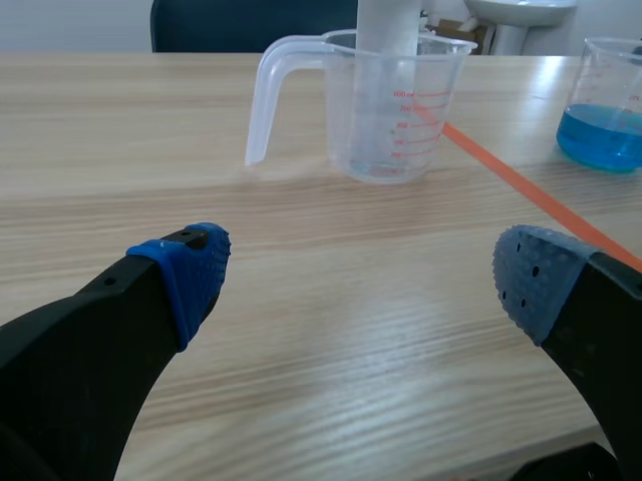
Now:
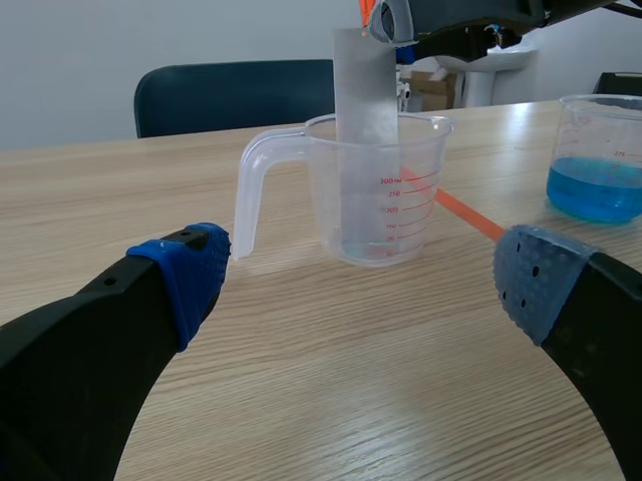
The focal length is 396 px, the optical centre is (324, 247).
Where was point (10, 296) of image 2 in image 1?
[33, 177]
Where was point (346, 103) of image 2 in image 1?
[369, 14]
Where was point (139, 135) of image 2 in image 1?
[154, 50]
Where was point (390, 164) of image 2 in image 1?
[406, 77]
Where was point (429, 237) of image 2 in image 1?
[435, 166]
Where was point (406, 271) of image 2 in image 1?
[409, 191]
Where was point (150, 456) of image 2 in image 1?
hidden
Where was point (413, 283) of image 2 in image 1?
[414, 201]
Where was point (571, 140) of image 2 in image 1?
[588, 82]
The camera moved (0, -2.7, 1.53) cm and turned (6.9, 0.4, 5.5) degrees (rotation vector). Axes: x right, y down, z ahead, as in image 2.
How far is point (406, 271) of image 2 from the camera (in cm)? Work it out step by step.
Match in image 1: (409, 191)
Lens distortion: small
Corrected for the turn = (409, 191) rotated by (-6.9, -0.4, -5.5) degrees = (402, 231)
Parallax in y = 231 - 271 = -40 px
Pixels from centre = 231 - 247 = -16 px
Depth = (focal length · move down - pixels from centre · move ahead) / parallax = (396 · (-2.7) - (-16) · 1.53) / (-40) = (-1069.2 - (-24.48)) / (-40) = -1044.72 / (-40) = 26.1 cm
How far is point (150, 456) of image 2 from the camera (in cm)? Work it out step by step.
Match in image 1: hidden, so can't triangulate
Depth by eye ≈ 15.2 cm
